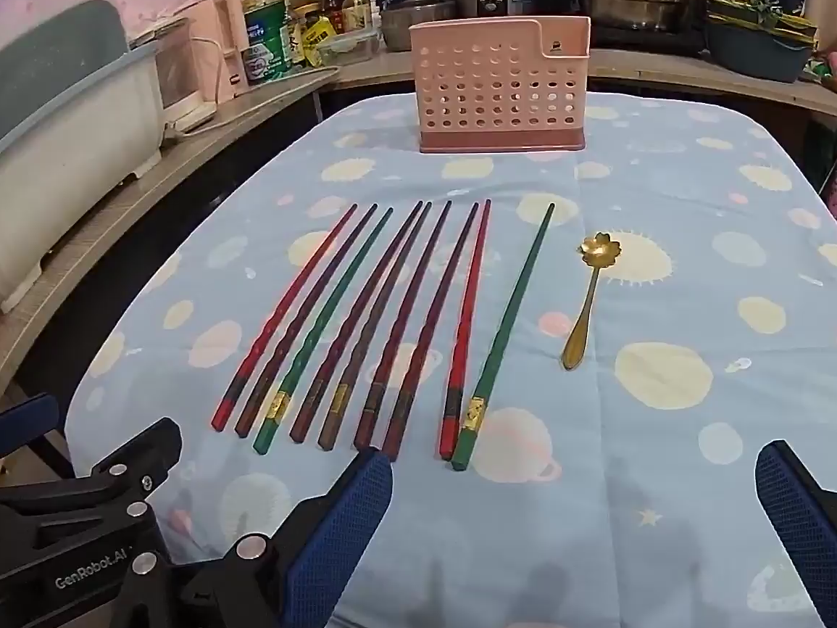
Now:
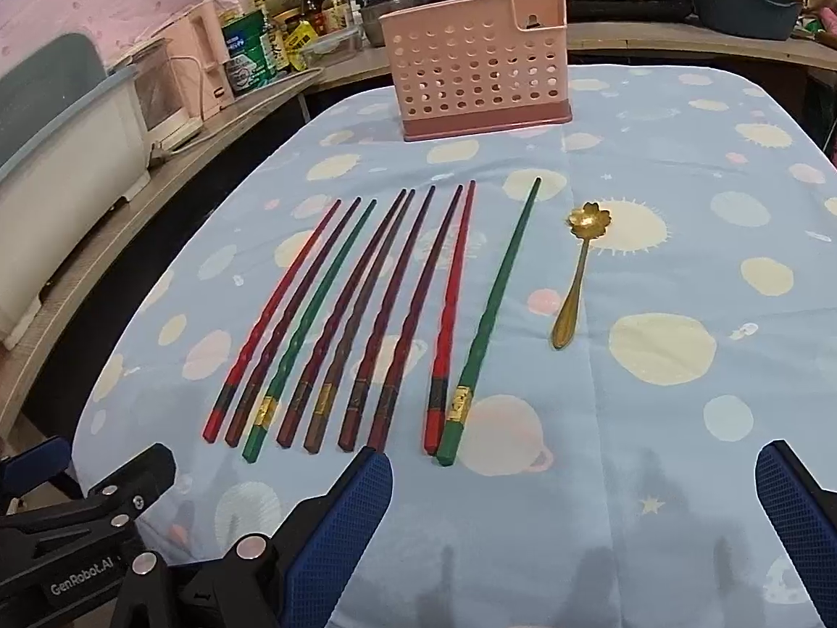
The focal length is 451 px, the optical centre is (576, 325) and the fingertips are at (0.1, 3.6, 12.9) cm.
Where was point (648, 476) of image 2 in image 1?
[647, 491]
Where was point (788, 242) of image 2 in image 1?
[783, 283]
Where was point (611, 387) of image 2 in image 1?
[615, 408]
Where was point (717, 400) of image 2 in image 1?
[711, 426]
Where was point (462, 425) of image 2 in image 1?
[476, 433]
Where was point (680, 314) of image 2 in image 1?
[680, 345]
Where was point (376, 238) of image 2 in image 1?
[393, 246]
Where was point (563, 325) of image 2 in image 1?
[573, 347]
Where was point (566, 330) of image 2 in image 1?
[575, 352]
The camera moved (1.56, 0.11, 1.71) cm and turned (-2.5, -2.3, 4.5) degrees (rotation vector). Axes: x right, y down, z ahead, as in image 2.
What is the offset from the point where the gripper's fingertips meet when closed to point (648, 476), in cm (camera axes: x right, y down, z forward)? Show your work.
In image 1: (647, 491)
Lens distortion: small
Corrected for the turn = (647, 491) rotated by (2.5, 2.3, -4.5) degrees = (676, 463)
Shift in x = 676 - 648 = 28 px
Pixels from centre = 676 - 576 = 100 px
Depth = (focal length · move right - pixels from centre · move ahead) / shift = (451 · 1.56 - 100 · 1.71) / 28 = (703.56 - 171) / 28 = 532.56 / 28 = 19.0 cm
Right of the camera ≈ 3.2 cm
Down from the camera ≈ 6.7 cm
From the fingertips = (right, down, depth) - fingertips = (3.2, 6.7, 19.0) - (0.1, 3.6, 12.9) = (3.1, 3.1, 6.1) cm
Between the fingers? no
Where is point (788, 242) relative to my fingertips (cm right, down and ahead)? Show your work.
In image 1: (783, 283)
Lens distortion: too large to triangulate
Depth ≈ 28.6 cm
Right of the camera ≈ 14.9 cm
Down from the camera ≈ -5.8 cm
From the fingertips = (right, down, depth) - fingertips = (14.9, -5.8, 28.6) - (0.1, 3.6, 12.9) = (14.8, -9.4, 15.7) cm
Between the fingers? no
